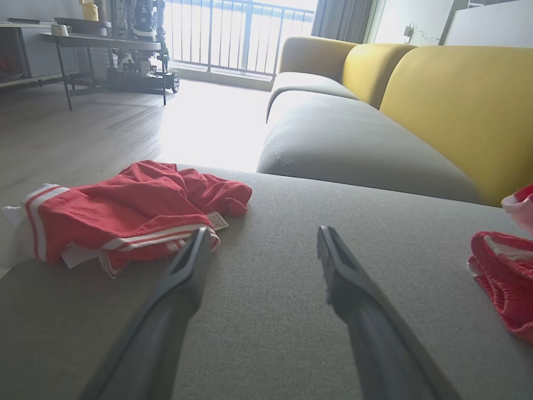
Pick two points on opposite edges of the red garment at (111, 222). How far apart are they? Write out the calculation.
Real span ≈ 23.5 cm
Endpoints: (34, 242), (250, 189)
Apparent span = sqrt((250 - 34)^2 + (242 - 189)^2) = 222 px
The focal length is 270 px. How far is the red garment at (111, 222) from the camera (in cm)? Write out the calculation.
Depth = focal length * real span / apparent span = 270 * 23.5 / 222 = 28.6 cm
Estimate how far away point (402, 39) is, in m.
2.090
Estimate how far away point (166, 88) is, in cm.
274.0
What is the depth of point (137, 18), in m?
2.341
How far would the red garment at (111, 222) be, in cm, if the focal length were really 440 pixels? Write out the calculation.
Depth = focal length * real span / apparent span = 440 * 23.5 / 222 = 46.6 cm
